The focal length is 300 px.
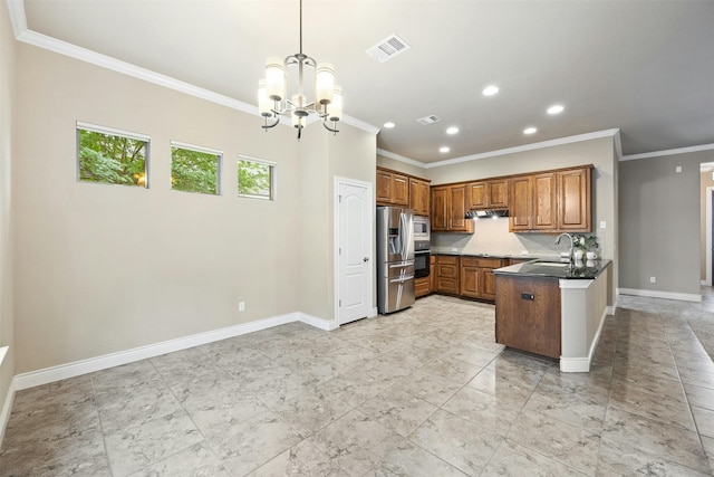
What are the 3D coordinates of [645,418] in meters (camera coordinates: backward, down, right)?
(-2.20, 1.32, 2.12)

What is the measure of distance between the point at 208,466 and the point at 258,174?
350 cm

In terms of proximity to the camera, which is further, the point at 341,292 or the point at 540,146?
the point at 540,146

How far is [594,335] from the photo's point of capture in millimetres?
3504

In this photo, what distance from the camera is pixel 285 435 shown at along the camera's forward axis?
203 cm

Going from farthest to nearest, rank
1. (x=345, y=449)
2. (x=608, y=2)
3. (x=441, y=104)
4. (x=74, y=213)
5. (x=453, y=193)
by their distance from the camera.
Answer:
(x=453, y=193), (x=441, y=104), (x=74, y=213), (x=608, y=2), (x=345, y=449)

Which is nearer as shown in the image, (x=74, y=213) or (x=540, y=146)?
(x=74, y=213)

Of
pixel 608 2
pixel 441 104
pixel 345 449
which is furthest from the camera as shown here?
pixel 441 104

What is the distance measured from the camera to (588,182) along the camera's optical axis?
16.3ft

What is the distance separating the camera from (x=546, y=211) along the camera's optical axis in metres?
5.40

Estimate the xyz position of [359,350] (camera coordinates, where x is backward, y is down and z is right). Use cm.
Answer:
(-353, 132, 3)

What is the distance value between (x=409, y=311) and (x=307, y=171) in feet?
9.76

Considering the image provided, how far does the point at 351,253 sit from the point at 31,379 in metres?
3.61

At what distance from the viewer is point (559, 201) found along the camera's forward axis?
525cm

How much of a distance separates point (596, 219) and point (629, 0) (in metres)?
3.83

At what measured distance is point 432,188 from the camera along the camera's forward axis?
22.9ft

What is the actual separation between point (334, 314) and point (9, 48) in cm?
409

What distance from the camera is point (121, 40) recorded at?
2.76 m

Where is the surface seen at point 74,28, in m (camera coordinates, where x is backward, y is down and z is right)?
(-2.60, -1.82, -2.46)

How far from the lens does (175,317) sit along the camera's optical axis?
3508 millimetres

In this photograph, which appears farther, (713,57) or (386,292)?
(386,292)

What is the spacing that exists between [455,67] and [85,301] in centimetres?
443

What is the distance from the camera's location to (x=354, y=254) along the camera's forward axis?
185 inches
